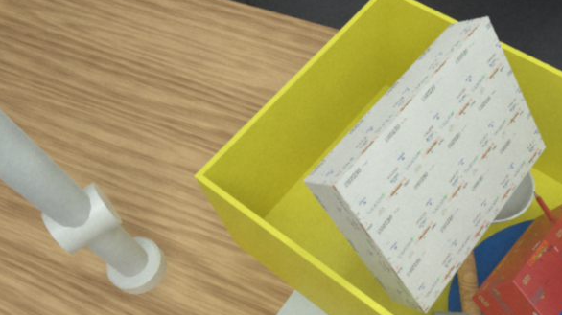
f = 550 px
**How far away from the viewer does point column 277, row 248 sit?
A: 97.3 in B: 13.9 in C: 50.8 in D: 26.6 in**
D

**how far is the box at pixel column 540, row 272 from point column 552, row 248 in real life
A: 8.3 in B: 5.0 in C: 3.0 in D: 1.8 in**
D

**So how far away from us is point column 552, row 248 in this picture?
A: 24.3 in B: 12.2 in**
A

